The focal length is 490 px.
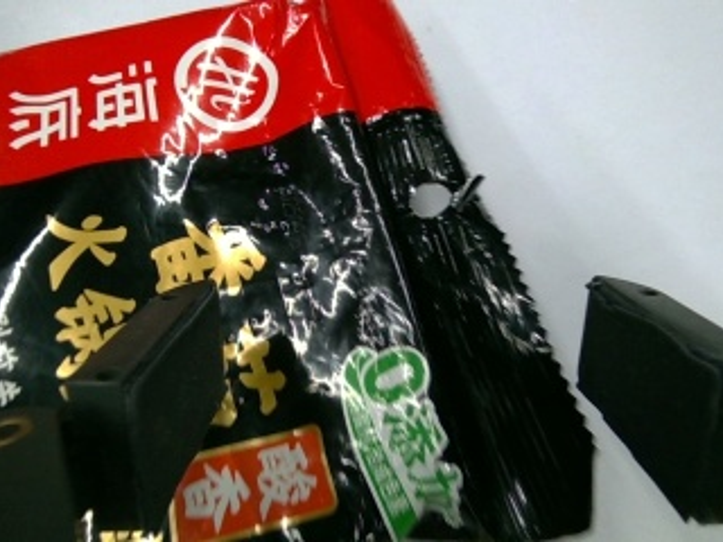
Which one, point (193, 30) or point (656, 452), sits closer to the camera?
point (656, 452)

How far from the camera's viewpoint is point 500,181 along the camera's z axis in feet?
0.483

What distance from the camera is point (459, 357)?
10.1 centimetres

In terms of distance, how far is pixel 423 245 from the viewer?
0.108 m

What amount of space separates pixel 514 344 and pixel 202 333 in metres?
0.061

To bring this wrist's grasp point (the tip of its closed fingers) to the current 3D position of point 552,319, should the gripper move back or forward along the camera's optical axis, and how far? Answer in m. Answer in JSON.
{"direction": "forward", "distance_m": 0.022}

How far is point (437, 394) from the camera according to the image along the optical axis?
9.9 centimetres

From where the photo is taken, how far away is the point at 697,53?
0.163m

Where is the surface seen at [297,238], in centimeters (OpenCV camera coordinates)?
(-1.4, -0.7, 11.0)

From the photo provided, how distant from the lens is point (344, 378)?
10.1 centimetres

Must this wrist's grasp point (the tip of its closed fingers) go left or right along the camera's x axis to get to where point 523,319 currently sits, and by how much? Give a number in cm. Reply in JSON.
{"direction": "right", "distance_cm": 2.5}

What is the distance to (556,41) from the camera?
0.538 feet

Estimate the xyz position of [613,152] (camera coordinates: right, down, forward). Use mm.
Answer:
(78, -37, 151)

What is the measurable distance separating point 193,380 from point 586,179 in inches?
4.99

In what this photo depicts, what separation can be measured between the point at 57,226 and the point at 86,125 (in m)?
0.027

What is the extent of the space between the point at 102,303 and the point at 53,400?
0.021 meters

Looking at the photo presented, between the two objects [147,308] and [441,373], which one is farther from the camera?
[441,373]

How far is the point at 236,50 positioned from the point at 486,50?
0.084 metres

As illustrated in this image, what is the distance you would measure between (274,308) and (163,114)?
56 mm

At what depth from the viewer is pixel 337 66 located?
0.124 metres

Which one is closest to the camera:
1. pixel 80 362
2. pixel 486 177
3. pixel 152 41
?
pixel 80 362

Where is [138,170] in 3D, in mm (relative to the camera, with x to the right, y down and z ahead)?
(-52, -23, 114)

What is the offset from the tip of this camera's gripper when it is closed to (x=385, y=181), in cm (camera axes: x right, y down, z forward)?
(-0.3, -2.7, 0.1)

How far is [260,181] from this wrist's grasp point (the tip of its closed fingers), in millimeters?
42

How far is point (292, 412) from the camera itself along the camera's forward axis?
0.100 m

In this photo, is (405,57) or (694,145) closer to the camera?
(405,57)

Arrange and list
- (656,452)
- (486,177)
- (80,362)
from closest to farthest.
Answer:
(656,452) → (80,362) → (486,177)
